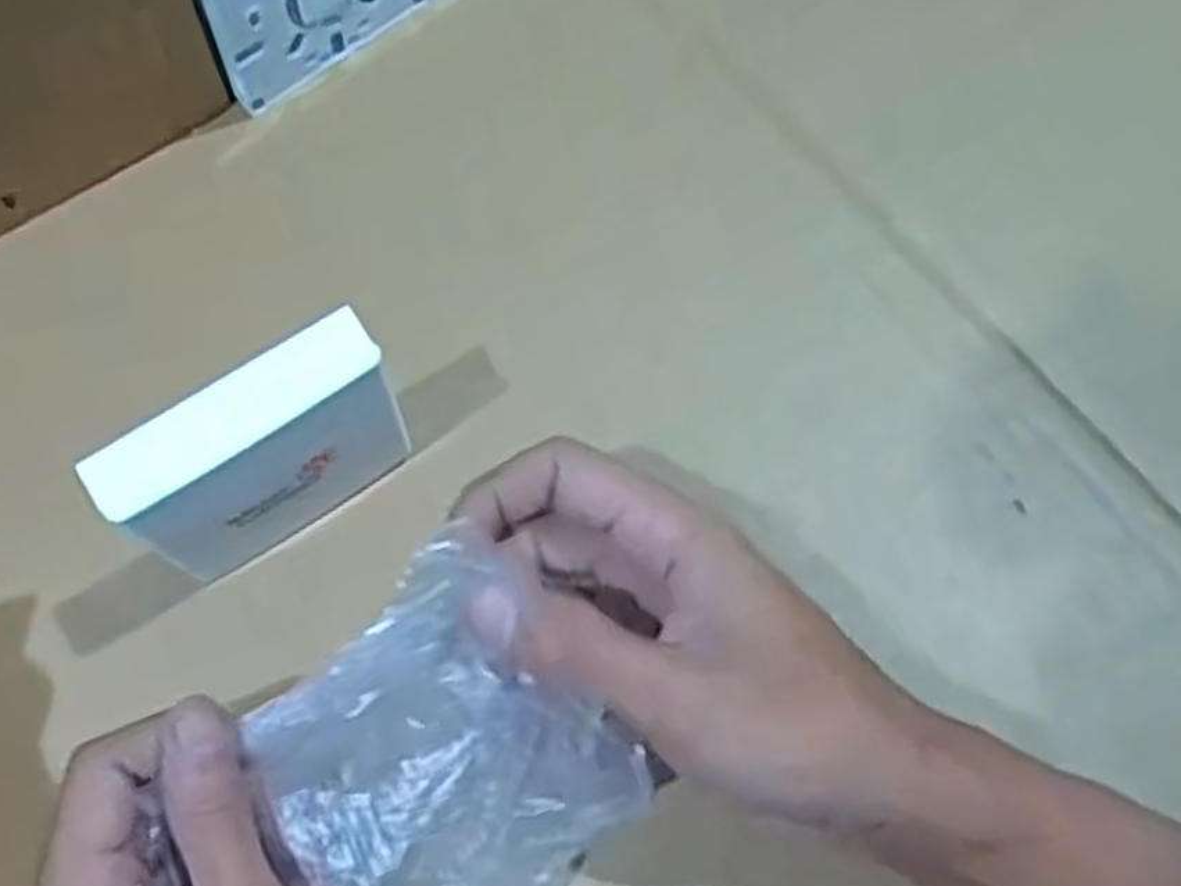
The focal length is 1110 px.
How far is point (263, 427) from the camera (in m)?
0.328
